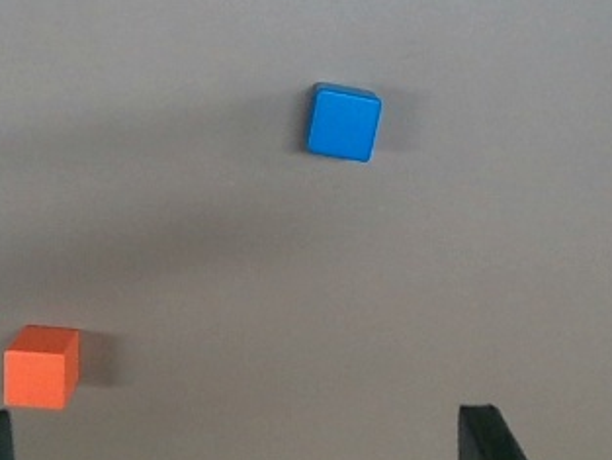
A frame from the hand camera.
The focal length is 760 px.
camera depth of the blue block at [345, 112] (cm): 57.8
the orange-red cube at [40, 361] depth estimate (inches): 24.3
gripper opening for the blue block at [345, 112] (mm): 49
